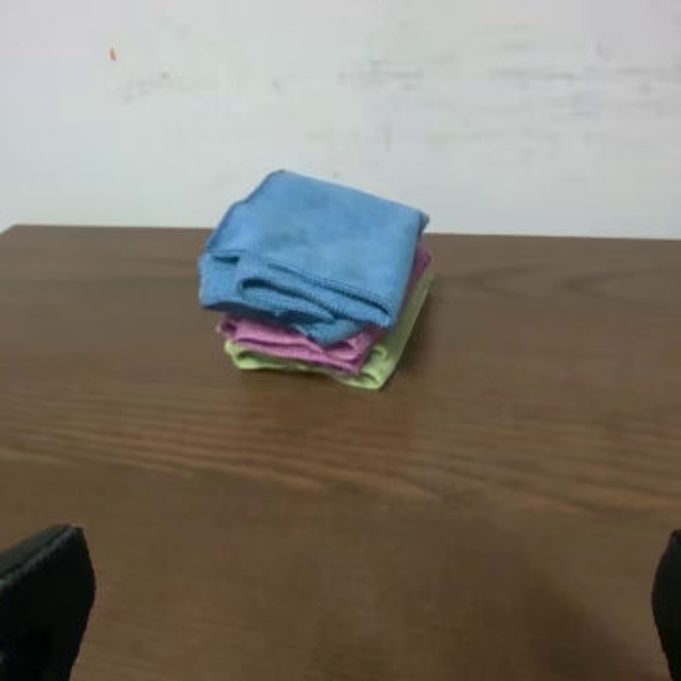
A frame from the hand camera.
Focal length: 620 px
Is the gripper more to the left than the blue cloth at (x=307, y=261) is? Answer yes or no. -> No.
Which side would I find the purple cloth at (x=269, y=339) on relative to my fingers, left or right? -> Looks like left.
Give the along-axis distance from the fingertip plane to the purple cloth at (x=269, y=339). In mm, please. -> Roughly 279 millimeters.
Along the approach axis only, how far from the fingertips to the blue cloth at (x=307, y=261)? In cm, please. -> About 28.8 centimeters, forward only.
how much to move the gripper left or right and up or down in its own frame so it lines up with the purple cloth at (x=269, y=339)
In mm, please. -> Go 62 millimeters left and 98 millimeters down.
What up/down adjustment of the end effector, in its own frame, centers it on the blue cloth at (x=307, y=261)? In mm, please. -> The gripper should go 50 millimeters down.
